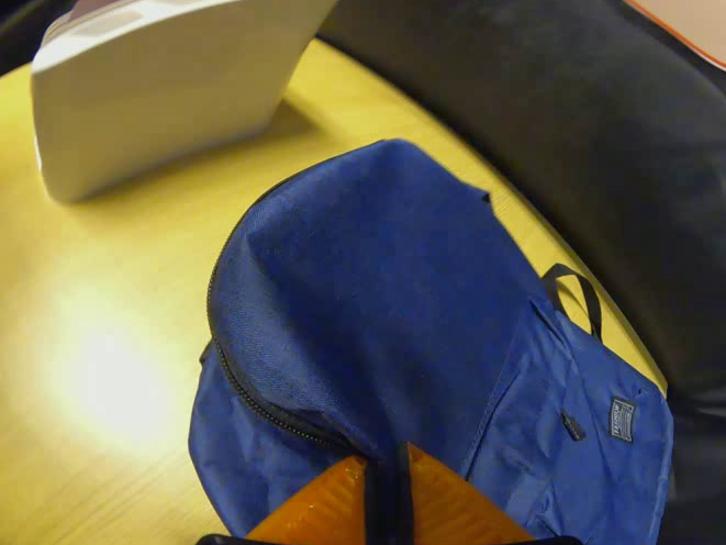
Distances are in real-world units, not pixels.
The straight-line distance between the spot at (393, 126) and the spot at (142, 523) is 564 mm.
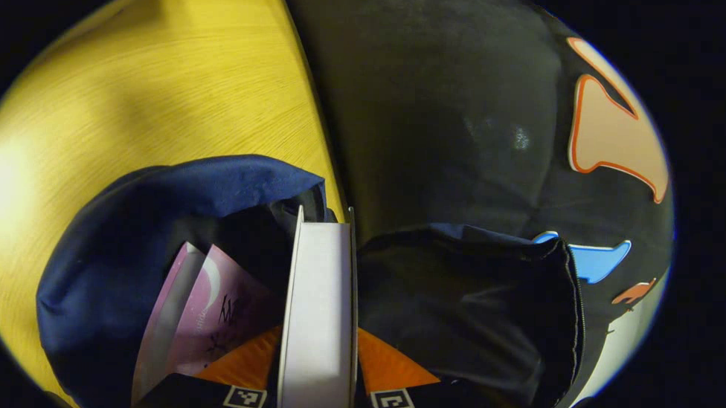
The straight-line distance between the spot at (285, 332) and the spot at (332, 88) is 320 mm.
